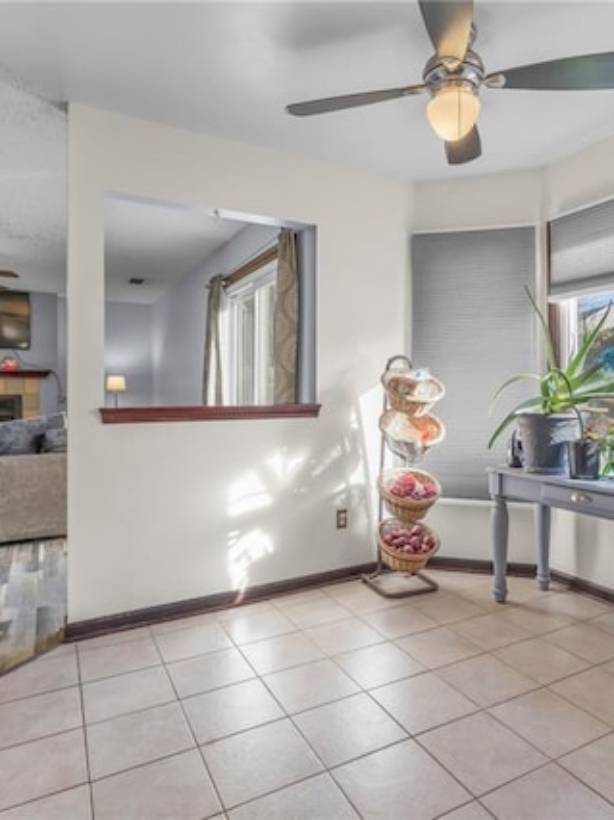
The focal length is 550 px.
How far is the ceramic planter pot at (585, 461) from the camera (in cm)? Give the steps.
Opposite edges: (585, 437), (585, 479)
Actual size: about 19.9 cm
Apparent size = 479 - 437 = 42 px
Distance = focal length * actual size / apparent size = 550 * 19.9 / 42 = 260.6 cm
